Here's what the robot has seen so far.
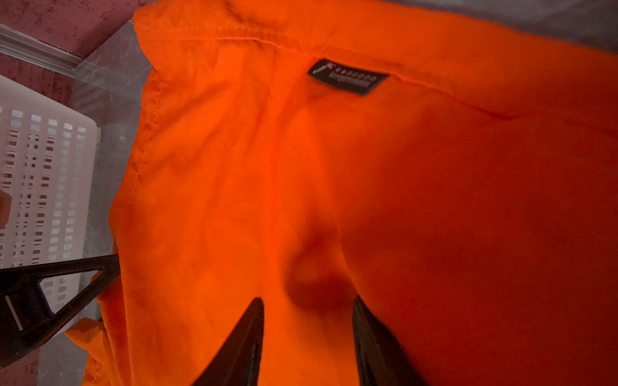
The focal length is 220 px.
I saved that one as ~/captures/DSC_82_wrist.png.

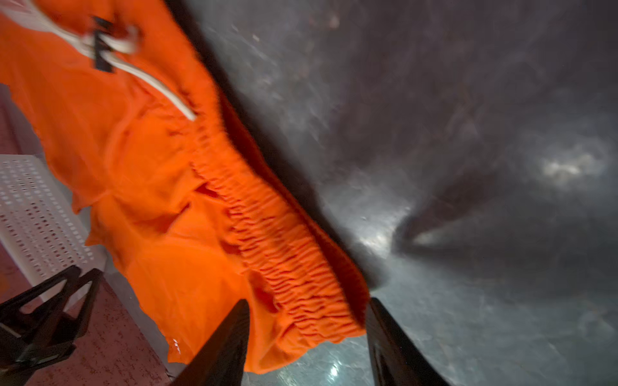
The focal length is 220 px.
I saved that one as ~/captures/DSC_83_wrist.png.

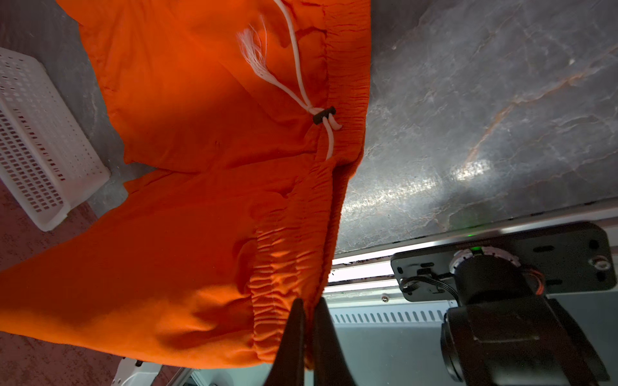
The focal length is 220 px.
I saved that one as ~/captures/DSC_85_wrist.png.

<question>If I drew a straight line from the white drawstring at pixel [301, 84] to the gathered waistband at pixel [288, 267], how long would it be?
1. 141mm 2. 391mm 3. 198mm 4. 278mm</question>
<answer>3</answer>
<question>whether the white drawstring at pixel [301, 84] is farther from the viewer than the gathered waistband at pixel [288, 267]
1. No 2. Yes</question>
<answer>2</answer>
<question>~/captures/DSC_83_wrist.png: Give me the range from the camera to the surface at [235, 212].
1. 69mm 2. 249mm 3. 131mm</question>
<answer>3</answer>
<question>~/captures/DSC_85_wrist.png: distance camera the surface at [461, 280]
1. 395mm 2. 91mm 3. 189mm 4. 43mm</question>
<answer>3</answer>
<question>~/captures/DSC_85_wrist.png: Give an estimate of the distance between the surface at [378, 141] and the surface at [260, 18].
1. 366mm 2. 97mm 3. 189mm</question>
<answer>3</answer>
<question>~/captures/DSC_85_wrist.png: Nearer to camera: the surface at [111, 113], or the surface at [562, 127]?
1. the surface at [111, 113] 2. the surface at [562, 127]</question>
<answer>2</answer>
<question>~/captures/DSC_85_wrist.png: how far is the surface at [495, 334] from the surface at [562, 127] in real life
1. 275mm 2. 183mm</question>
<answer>2</answer>
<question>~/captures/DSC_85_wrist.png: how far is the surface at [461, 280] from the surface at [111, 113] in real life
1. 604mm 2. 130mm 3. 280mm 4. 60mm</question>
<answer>1</answer>
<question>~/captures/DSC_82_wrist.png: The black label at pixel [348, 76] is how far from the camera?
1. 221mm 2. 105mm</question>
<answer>2</answer>
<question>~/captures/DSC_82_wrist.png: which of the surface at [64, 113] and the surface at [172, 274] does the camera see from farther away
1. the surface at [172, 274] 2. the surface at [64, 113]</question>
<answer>2</answer>
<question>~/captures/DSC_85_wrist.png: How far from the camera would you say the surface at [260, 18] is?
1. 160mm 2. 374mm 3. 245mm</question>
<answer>3</answer>
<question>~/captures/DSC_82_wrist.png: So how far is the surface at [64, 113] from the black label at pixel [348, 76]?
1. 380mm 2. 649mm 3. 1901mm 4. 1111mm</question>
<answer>1</answer>
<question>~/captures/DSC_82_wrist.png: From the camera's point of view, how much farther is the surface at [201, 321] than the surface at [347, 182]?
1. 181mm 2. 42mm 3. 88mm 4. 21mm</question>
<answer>2</answer>
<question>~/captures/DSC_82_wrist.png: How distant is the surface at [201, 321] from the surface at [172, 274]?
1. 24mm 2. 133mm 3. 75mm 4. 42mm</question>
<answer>4</answer>
